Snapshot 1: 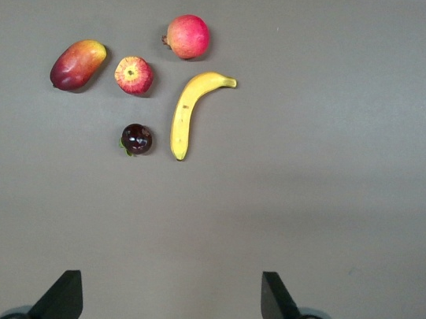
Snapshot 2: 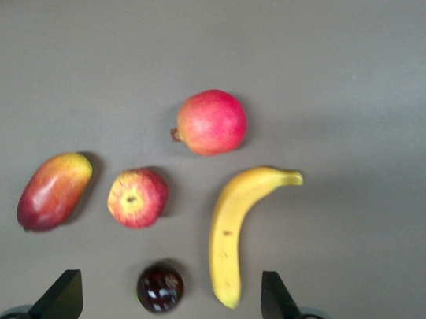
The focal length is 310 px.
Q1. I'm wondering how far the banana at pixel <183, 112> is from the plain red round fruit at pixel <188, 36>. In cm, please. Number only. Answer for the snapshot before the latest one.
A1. 13.5

